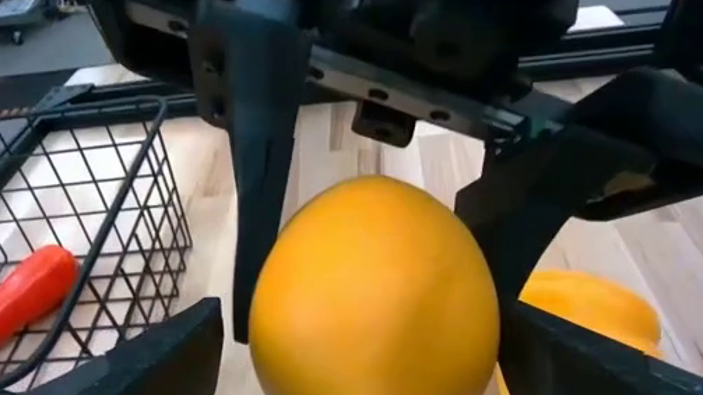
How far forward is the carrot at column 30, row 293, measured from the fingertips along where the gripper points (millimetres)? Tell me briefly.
Close to 203 mm.
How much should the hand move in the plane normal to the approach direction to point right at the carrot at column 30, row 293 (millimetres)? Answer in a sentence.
Move 225 mm left and 98 mm down.
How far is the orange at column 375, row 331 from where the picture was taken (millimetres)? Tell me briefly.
Depth: 83 mm.
